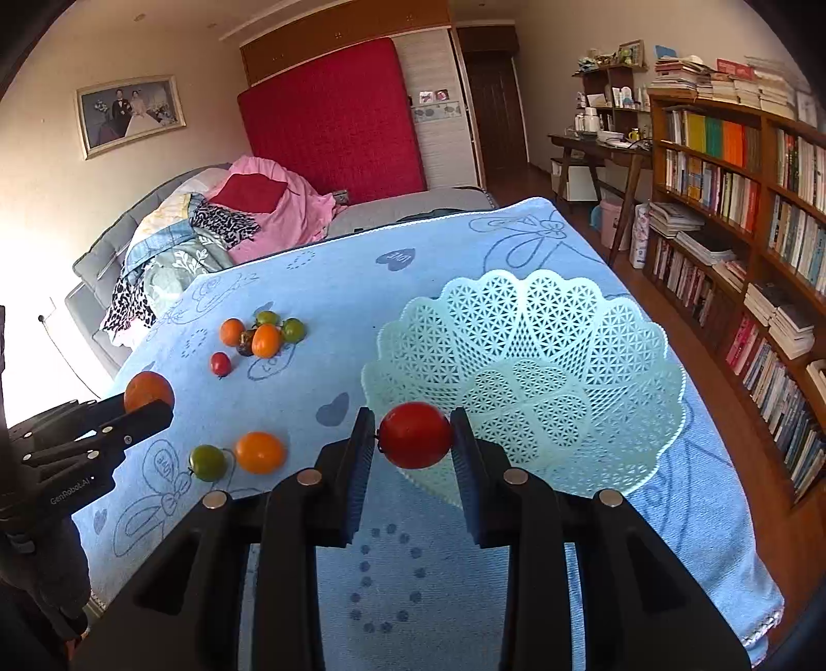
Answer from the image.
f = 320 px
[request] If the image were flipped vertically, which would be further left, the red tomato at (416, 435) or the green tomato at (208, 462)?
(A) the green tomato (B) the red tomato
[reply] A
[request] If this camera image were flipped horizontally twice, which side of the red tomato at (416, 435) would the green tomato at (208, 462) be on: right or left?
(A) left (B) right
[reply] A
